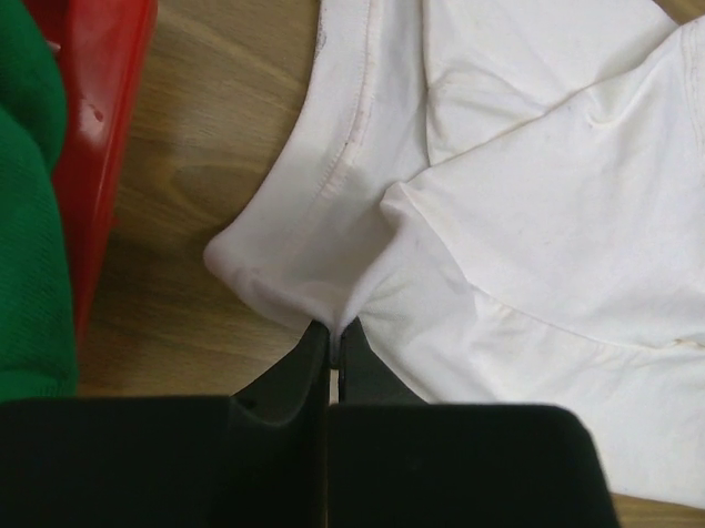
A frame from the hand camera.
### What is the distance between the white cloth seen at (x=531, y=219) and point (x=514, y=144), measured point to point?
3.8 cm

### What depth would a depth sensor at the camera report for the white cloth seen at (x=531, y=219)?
21.7 cm

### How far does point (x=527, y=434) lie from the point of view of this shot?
3.1 cm

